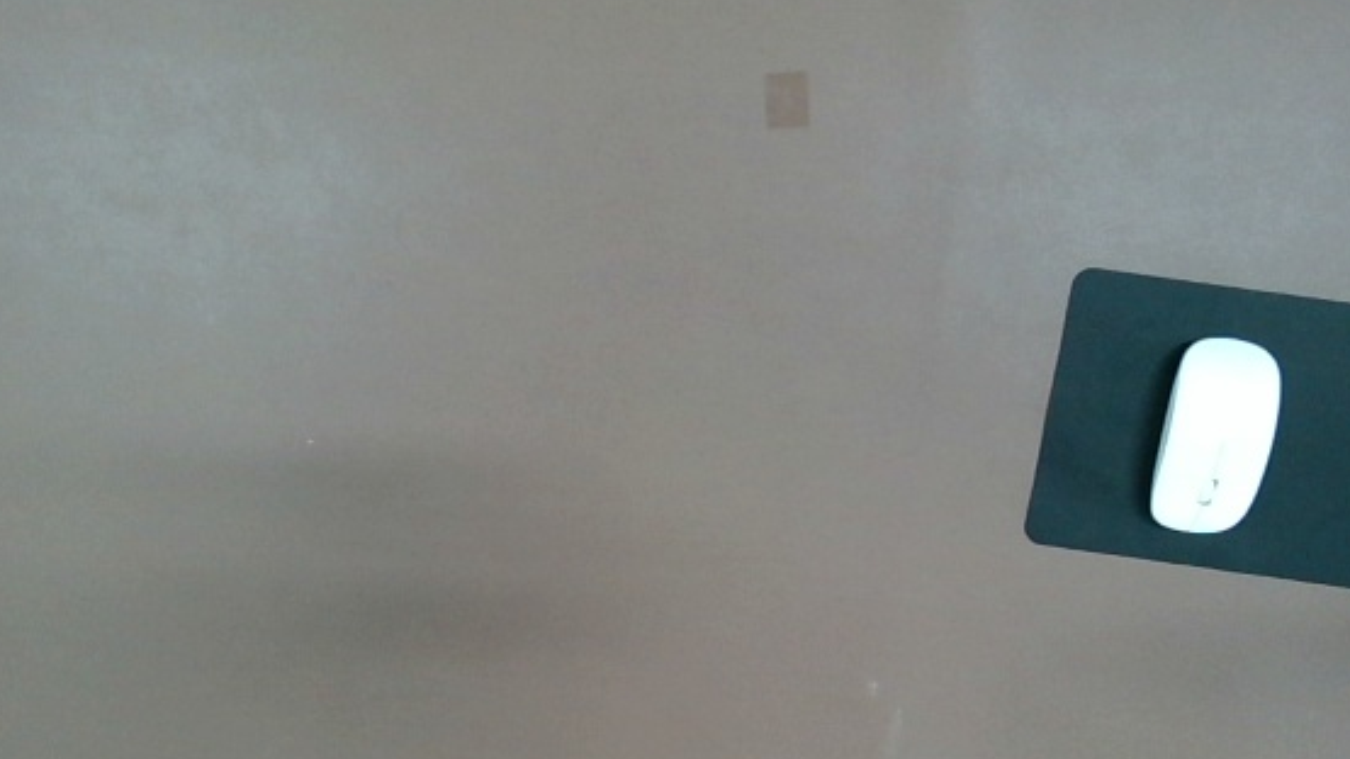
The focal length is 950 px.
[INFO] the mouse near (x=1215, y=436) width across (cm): 5.9
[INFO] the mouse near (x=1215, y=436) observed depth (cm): 52.2
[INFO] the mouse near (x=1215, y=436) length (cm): 11.0
